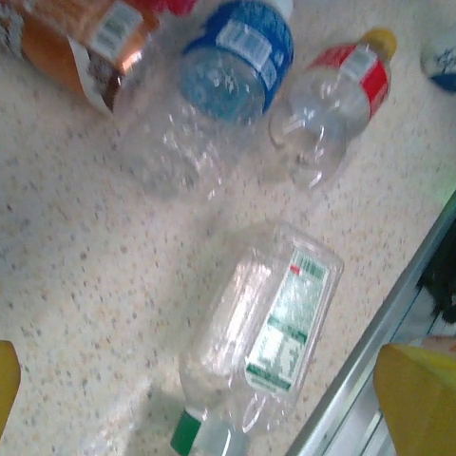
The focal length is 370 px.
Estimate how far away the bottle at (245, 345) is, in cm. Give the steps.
Real size: about 6.0 cm
Endpoints: (201, 324), (305, 373)
Size in pixels = sqrt((305 - 201)^2 + (373 - 324)^2) = 115 px
Depth = focal length * real size / size in pixels = 370 * 6.0 / 115 = 19.3 cm
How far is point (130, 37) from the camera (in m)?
0.177
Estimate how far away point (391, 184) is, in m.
0.326
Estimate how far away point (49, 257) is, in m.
0.207
